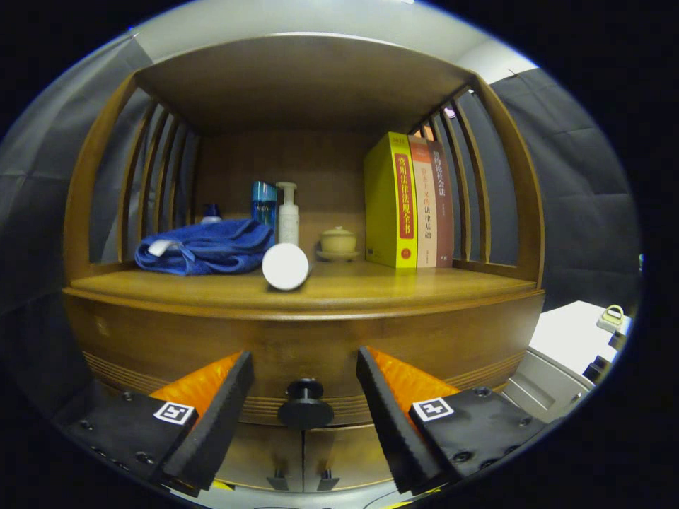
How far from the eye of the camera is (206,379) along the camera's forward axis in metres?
0.094

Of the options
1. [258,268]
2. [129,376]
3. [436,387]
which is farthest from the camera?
[258,268]

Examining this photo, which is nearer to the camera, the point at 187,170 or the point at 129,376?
the point at 129,376

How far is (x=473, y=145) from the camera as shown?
1.071 ft

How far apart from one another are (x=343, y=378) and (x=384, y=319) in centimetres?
6.4

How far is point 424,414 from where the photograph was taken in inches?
2.50

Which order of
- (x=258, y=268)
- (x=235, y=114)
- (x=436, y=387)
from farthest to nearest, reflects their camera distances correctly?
(x=235, y=114) > (x=258, y=268) > (x=436, y=387)

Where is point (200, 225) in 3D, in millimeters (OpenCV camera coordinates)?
(-205, -52, 300)

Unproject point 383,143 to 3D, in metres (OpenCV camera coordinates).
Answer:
(0.099, -0.259, 0.421)

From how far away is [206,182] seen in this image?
1.663ft

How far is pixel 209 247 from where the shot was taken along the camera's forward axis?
25.9 centimetres

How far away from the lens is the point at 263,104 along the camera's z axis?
392 mm

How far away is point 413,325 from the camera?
171mm

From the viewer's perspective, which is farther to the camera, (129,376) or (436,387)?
(129,376)

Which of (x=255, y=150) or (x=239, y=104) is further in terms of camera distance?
(x=255, y=150)

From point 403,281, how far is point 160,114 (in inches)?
22.23

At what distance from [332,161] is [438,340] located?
53.6cm

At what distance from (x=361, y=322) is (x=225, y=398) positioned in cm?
11.1

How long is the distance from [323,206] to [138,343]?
0.502 metres

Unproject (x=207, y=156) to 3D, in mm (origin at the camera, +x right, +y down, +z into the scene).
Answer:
(-345, -315, 503)

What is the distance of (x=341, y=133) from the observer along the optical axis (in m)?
0.563

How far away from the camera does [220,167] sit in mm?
512

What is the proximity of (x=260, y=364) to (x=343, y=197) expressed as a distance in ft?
1.623
